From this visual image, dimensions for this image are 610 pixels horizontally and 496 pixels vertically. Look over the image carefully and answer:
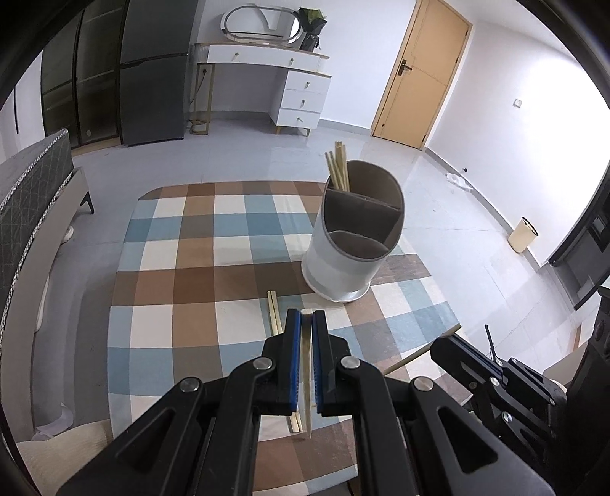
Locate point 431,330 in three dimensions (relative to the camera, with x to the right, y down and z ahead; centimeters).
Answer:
(22.2, 12.3, 35.6)

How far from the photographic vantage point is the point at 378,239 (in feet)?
1.062

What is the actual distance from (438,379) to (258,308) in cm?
30.3

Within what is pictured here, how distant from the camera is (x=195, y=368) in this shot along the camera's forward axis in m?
0.242

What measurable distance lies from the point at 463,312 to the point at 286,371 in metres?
1.121

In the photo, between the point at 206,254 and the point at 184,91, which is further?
the point at 184,91

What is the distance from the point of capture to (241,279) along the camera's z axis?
0.343 metres

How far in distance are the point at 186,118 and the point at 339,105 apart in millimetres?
1472

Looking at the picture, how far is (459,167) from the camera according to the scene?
223.1cm

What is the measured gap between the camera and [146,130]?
1169 millimetres

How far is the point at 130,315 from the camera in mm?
256

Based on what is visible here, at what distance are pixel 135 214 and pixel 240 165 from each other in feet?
3.213

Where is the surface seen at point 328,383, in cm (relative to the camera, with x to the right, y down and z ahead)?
(0.8, 4.1, 7.1)

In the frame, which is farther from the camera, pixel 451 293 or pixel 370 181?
pixel 451 293

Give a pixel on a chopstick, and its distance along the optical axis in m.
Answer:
(306, 366), 0.116 m

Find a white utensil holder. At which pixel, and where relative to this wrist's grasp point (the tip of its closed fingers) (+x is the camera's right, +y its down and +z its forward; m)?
(351,244), offset (0.059, -0.055, 0.163)

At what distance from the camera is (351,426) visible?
234 millimetres

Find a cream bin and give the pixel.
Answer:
(522, 235)

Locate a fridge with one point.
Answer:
[153,73]

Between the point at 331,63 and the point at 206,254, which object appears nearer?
the point at 206,254

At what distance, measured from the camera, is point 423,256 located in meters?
1.072

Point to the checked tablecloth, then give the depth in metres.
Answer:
(191, 282), 0.317 metres
